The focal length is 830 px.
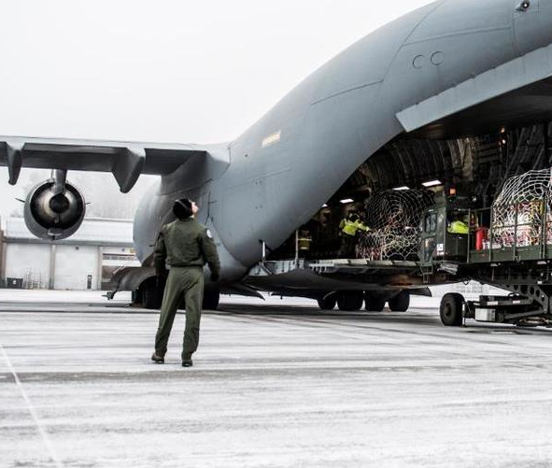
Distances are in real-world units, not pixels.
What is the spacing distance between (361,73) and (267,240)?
401 centimetres

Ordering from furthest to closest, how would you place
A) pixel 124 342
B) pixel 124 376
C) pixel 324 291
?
pixel 324 291
pixel 124 342
pixel 124 376

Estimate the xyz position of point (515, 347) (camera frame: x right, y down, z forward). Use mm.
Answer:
(2700, 1287, 9233)

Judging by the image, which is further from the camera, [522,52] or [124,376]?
[522,52]

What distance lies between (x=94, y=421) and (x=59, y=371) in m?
2.10

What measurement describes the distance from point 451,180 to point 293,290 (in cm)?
582

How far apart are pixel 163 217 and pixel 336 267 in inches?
313

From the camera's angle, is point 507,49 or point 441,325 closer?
point 507,49

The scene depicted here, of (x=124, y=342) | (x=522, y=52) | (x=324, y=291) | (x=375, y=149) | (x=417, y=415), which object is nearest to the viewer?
(x=417, y=415)

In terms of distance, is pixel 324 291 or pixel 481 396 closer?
pixel 481 396

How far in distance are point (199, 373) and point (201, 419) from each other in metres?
1.99

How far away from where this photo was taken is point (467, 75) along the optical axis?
11.9 meters

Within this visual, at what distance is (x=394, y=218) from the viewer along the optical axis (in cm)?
1559

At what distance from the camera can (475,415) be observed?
4.50m

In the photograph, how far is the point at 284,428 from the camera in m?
4.05

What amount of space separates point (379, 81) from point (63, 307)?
9629 mm

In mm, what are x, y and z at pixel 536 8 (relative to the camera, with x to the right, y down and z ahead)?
(3519, -3041, 10906)

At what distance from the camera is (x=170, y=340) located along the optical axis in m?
8.96

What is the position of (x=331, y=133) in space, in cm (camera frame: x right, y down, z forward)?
(93, -171, 1391)

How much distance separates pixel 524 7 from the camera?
1106cm

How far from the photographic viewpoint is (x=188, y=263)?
6.85 m

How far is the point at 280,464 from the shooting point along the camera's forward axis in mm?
3288

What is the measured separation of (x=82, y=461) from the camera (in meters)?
3.27
